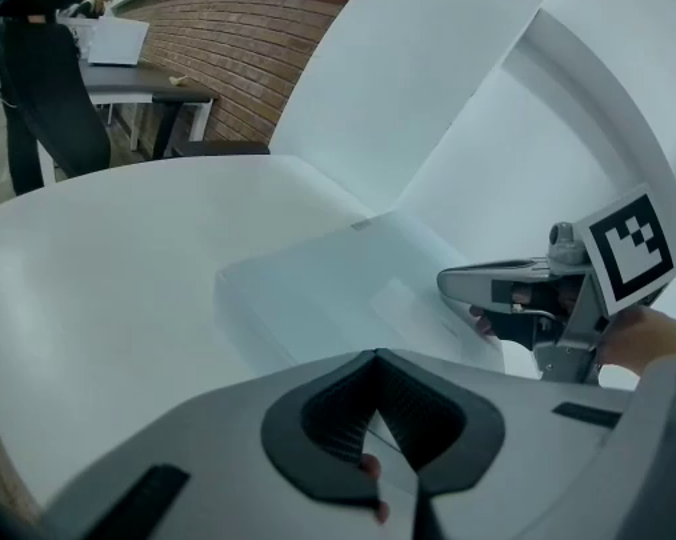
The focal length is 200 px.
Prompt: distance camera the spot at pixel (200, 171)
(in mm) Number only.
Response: 257

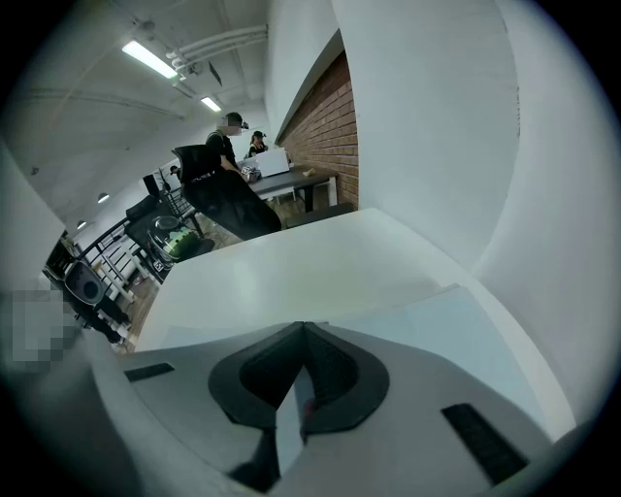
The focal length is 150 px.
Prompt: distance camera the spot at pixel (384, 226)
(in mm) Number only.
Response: 310

